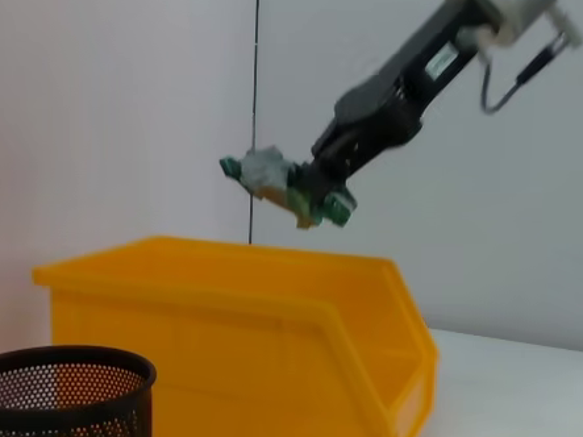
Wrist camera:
> How much distance separates the camera from point x=324, y=427?
41.7 centimetres
> Next, the distance between point x=386, y=311 and point x=408, y=0.
40.8 centimetres
> Does point x=42, y=328 appear closer to the camera than point x=408, y=0 in this picture? Write 1 for yes and 0 for no.
1
> How far does point x=162, y=352 lie from the point of view of this shot?
44.5 centimetres
> What's the z-distance of point x=386, y=311 from the camera?
52.6 centimetres
